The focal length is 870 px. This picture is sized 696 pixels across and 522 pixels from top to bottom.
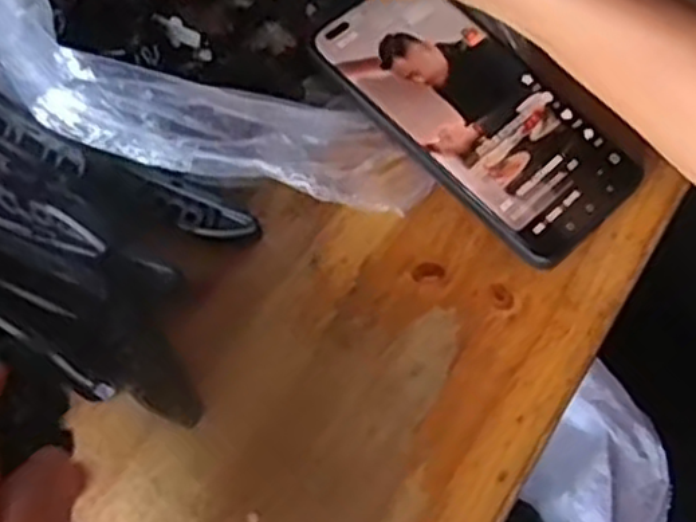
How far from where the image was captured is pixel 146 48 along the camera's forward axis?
0.461 metres

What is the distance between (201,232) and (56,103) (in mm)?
76

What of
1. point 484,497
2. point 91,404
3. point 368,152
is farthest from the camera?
point 368,152

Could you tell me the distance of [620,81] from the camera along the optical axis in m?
0.366

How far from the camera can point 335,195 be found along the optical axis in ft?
1.335

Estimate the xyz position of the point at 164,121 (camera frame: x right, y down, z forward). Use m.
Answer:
(-0.074, -0.057, 0.390)

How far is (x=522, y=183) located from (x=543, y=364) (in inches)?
3.66

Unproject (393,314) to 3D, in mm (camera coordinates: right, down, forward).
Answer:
(22, 25, 396)

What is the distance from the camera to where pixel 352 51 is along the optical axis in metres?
0.441

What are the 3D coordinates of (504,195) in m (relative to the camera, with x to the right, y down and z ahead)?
(0.074, -0.030, 0.404)

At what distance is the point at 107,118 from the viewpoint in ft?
1.258

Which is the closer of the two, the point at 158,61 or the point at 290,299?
the point at 290,299

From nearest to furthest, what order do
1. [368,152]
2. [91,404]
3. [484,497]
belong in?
[484,497], [91,404], [368,152]

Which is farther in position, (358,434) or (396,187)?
(396,187)

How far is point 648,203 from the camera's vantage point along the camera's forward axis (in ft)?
1.352

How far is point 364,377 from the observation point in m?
0.380

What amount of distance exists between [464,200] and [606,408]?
0.193m

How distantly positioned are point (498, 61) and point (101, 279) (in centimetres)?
21.7

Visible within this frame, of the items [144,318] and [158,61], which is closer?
[144,318]

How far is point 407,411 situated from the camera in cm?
36.9

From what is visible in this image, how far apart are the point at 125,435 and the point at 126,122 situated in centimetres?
12.9

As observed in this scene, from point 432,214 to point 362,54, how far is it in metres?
0.087

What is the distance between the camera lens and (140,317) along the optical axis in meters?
0.387
